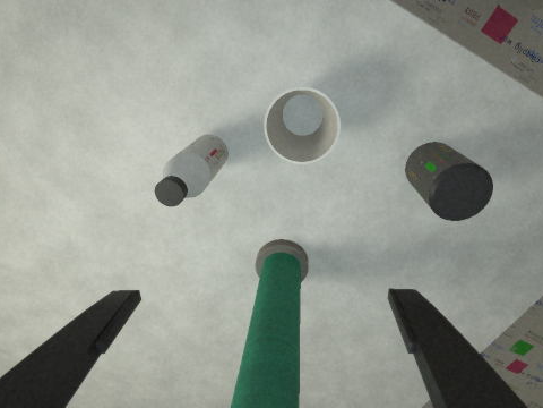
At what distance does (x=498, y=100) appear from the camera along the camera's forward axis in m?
0.42

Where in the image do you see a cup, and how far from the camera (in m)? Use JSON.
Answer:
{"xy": [302, 125], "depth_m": 0.455}

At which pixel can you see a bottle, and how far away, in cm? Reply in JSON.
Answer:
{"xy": [191, 170], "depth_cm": 36.8}

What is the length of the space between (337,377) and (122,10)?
73.1 centimetres

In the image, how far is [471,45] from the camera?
101.5 cm

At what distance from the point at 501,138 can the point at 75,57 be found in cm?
59.9

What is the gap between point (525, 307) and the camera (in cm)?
55.1

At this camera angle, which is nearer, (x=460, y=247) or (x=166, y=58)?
(x=166, y=58)

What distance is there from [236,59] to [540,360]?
204.8cm

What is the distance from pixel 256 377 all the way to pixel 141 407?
0.61 meters

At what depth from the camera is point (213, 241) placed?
1.823 ft

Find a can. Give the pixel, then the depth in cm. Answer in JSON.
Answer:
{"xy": [448, 181], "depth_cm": 35.9}

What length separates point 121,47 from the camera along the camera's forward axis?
44.2 centimetres

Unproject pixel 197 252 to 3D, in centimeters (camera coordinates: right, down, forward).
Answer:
(-12.6, 8.3, 56.7)

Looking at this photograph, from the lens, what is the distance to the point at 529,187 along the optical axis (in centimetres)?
46.1

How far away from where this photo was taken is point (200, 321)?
2.079 feet

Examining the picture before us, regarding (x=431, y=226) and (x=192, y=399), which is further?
(x=192, y=399)

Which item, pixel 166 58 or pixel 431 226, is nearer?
pixel 166 58

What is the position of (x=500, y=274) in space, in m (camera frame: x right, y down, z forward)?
(0.395, 0.122, 0.528)

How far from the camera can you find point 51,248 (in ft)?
1.95
